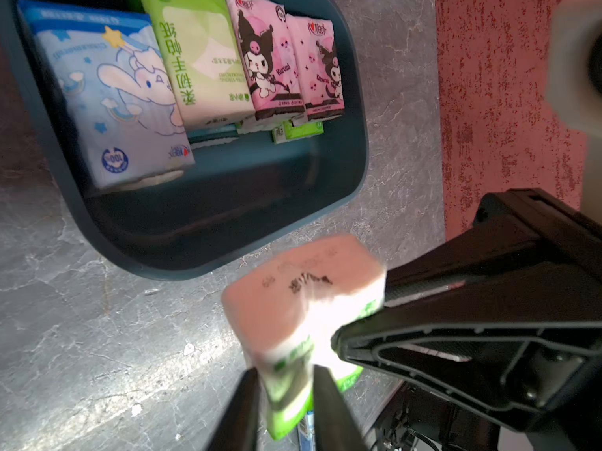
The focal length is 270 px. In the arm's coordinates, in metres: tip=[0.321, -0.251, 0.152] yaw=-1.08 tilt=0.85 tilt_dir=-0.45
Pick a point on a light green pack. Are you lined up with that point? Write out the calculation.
Light green pack: at (191, 19)
Spot straight below the gripper: (286, 381)
Offset right in the picture ≈ -0.001 m
Offset up in the picture ≈ 0.162 m
Picture right, in the arm's axes = (cos(yaw), sin(yaw)) = (cos(-1.08), sin(-1.08)) = (0.471, -0.882)
Picture up, in the arm's axes = (-sin(yaw), cos(yaw)) = (0.882, 0.471)
Move = offset right × picture right + offset up × picture up = -0.001 × (0.471, -0.882) + 0.162 × (0.882, 0.471) = (0.142, 0.077) m
Goal = tip + move = (0.321, -0.251) + (0.142, 0.077) = (0.463, -0.174) m
Distance to move = √(0.142² + 0.077²) = 0.162 m
Lined up (within 0.02 m)? 0.162 ≥ 0.02, so no
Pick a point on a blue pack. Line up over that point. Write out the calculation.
Blue pack: at (98, 46)
Spot straight below the gripper: (286, 381)
Offset right in the picture ≈ -0.044 m
Offset up in the picture ≈ 0.129 m
Picture right, in the arm's axes = (cos(yaw), sin(yaw)) = (cos(-1.08), sin(-1.08)) = (0.471, -0.882)
Picture up, in the arm's axes = (-sin(yaw), cos(yaw)) = (0.882, 0.471)
Move = offset right × picture right + offset up × picture up = -0.044 × (0.471, -0.882) + 0.129 × (0.882, 0.471) = (0.093, 0.100) m
Goal = tip + move = (0.321, -0.251) + (0.093, 0.100) = (0.414, -0.151) m
Distance to move = √(0.093² + 0.100²) = 0.137 m
Already lined up (within 0.02 m)? 0.137 ≥ 0.02, so no
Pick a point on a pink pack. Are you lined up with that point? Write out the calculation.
Pink pack: at (311, 32)
Spot straight below the gripper: (286, 381)
Offset right in the picture ≈ 0.098 m
Offset up in the picture ≈ 0.199 m
Picture right, in the arm's axes = (cos(yaw), sin(yaw)) = (cos(-1.08), sin(-1.08)) = (0.471, -0.882)
Picture up, in the arm's axes = (-sin(yaw), cos(yaw)) = (0.882, 0.471)
Move = offset right × picture right + offset up × picture up = 0.098 × (0.471, -0.882) + 0.199 × (0.882, 0.471) = (0.222, 0.007) m
Goal = tip + move = (0.321, -0.251) + (0.222, 0.007) = (0.543, -0.244) m
Distance to move = √(0.222² + 0.007²) = 0.222 m
Lined up (within 0.02 m)? 0.222 ≥ 0.02, so no
